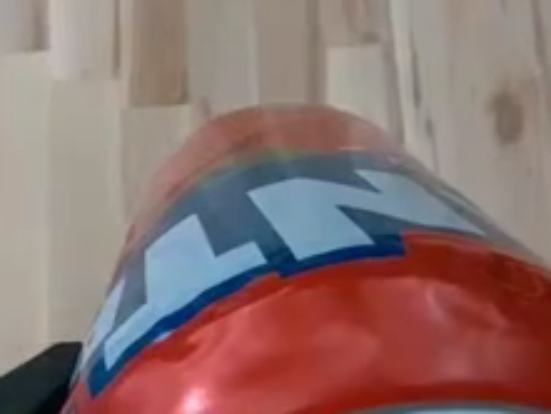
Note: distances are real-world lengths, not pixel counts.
Can you measure the spot at x=88, y=285 to the spot at x=68, y=315? Answer: 0.8 inches
How far away from the viewer does the spot at x=123, y=340 sit? Answer: 2.8 inches
camera to the spot at x=68, y=315 distance pls Answer: 19.0 inches
In this picture, how far from the camera is the spot at x=61, y=103? Answer: 20.5 inches
Depth reading at the spot at x=539, y=245? Answer: 18.9 inches
Using depth, how far is the spot at x=467, y=285 from the spot at x=193, y=115? Answer: 18.1 inches
